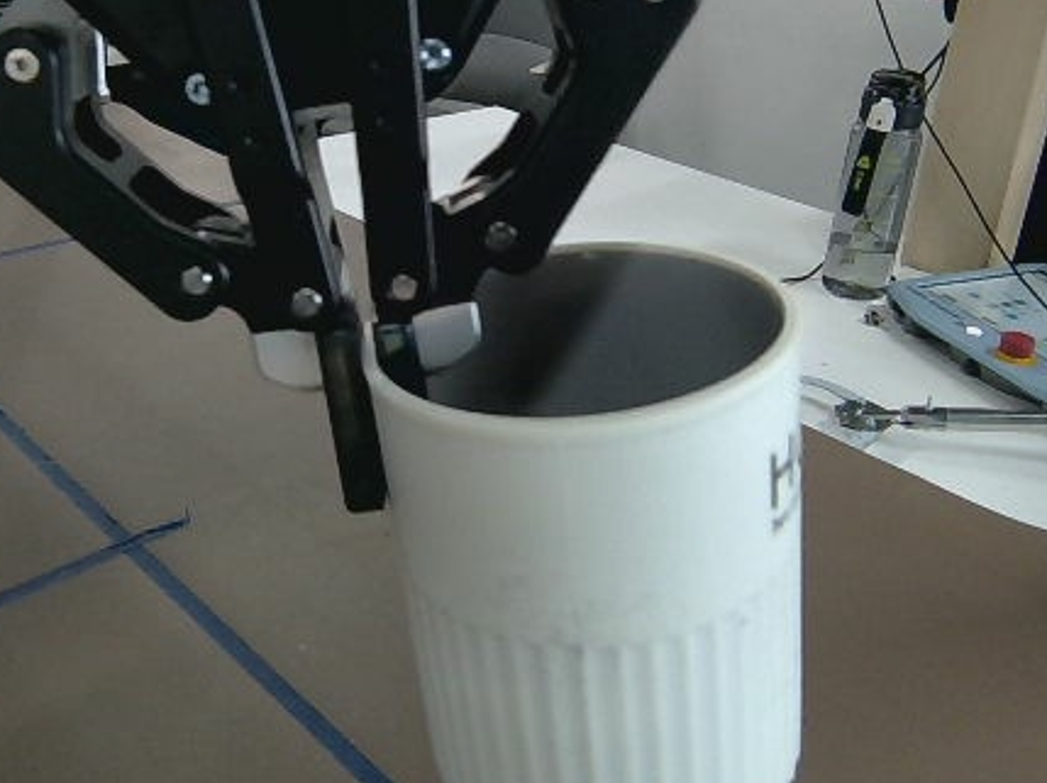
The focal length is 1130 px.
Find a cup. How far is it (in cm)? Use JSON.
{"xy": [596, 471], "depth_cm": 18.4}
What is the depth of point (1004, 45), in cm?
116.9
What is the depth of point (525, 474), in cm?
18.9
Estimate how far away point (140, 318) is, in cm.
82.8
